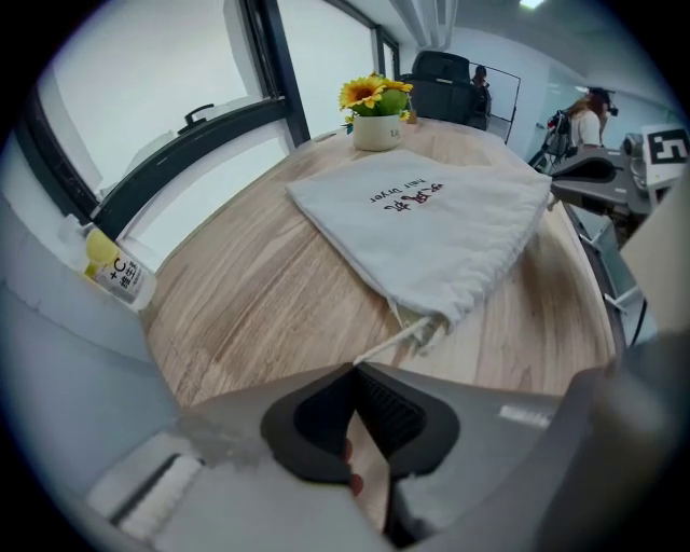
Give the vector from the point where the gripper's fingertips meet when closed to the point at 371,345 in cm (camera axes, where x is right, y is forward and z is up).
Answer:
(0.8, 0.0, 0.6)

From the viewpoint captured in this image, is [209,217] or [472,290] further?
[209,217]

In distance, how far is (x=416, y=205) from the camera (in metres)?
0.18

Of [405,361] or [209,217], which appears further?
[209,217]

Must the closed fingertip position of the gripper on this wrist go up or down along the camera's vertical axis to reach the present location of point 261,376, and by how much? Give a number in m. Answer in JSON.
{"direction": "down", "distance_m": 0.022}

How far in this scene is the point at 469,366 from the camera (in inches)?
3.64

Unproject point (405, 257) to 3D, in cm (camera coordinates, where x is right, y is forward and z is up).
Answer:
(5.0, 13.8, 2.0)

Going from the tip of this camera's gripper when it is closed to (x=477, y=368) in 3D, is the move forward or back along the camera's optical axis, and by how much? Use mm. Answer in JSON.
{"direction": "back", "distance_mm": 19}

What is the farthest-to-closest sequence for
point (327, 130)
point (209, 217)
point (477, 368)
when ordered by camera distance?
1. point (327, 130)
2. point (209, 217)
3. point (477, 368)

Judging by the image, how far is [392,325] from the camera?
117 millimetres

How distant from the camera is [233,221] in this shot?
0.750ft

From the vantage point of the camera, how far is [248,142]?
0.50 metres

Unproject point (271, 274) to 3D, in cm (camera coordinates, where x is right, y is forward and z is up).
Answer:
(-8.0, 15.7, 0.5)

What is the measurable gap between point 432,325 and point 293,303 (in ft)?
0.37

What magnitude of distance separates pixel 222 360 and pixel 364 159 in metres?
0.37

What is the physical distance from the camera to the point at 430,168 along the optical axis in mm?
231

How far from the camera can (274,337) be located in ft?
0.40

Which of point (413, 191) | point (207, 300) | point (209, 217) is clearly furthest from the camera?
point (209, 217)

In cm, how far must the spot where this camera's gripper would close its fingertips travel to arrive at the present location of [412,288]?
6.2

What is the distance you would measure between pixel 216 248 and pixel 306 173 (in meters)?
0.22

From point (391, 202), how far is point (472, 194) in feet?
0.42

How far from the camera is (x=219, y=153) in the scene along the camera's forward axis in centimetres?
42.1

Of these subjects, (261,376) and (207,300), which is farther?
(207,300)

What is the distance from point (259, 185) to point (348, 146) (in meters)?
0.26

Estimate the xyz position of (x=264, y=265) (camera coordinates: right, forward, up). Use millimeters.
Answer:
(-92, 164, 15)

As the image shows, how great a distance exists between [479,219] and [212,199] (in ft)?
2.58

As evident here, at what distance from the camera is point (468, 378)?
88 mm
